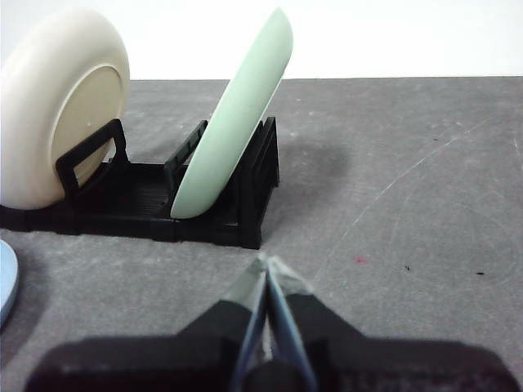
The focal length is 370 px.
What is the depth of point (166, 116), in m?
0.622
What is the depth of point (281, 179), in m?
0.423
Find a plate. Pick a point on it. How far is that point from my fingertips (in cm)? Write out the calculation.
Where the fingertips would meet: at (267, 265), depth ≈ 13.4 cm
Plate: at (246, 98), depth ≈ 23.9 cm
Forward = object depth − fingertip depth = 23.9 − 13.4 = 10.5 cm
Right of the fingertips ≈ -1.4 cm
Down from the fingertips ≈ -8.9 cm
Straight-line distance = √(forward² + right² + down²) = √(10.5² + (-1.4)² + (-8.9)²) = 13.8 cm
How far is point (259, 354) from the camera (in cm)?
23.2
